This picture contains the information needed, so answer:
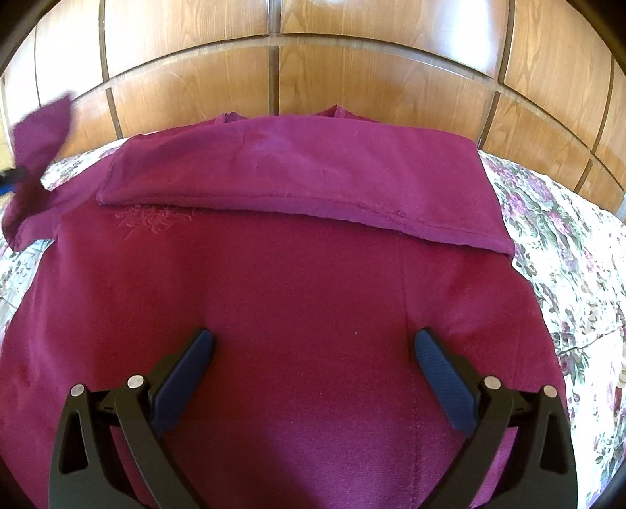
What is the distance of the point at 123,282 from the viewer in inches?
4.46

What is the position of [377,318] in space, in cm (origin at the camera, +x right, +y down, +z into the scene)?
(2.9, 2.9, 10.5)

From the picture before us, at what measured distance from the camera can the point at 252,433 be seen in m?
0.072

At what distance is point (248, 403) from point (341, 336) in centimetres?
4.9

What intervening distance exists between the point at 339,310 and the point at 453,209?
10.6 centimetres

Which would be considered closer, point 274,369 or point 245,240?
point 274,369

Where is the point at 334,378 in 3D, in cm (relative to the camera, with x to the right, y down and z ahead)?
(0.9, 4.9, 8.8)

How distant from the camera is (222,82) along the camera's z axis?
327 mm

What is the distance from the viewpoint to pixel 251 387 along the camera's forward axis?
0.085m

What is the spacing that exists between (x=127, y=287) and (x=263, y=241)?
0.088 m

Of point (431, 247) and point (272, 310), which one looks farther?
point (431, 247)

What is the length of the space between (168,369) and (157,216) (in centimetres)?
12.4

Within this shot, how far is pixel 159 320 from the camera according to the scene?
10.1cm

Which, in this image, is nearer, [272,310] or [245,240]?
[272,310]

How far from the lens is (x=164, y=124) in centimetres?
38.0

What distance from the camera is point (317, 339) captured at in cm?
9.9

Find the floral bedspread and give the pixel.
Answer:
[571, 255]

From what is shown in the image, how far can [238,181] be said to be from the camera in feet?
0.499
